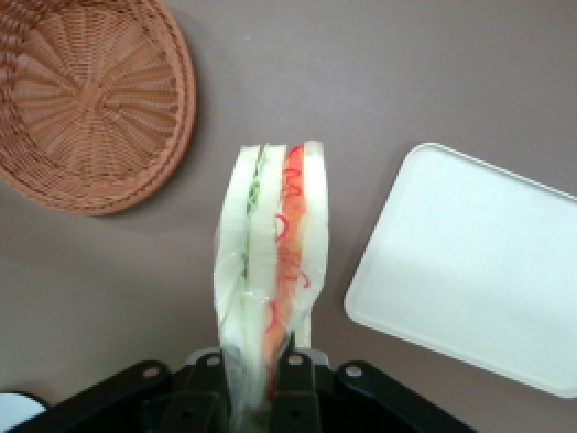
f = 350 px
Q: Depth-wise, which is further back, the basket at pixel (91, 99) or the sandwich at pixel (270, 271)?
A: the basket
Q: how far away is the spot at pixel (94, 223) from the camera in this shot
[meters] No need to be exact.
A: 0.50 m
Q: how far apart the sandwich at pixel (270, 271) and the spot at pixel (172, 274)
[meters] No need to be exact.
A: 0.40 m
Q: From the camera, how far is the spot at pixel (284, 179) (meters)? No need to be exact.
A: 0.18 m
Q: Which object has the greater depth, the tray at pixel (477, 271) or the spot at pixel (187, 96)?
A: the tray at pixel (477, 271)
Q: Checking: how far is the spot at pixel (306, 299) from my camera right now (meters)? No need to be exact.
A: 0.14 m
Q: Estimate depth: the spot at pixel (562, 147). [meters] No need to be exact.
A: 0.45 m
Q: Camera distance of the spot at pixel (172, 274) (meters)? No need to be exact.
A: 0.51 m
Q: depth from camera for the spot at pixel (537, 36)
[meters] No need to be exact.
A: 0.42 m
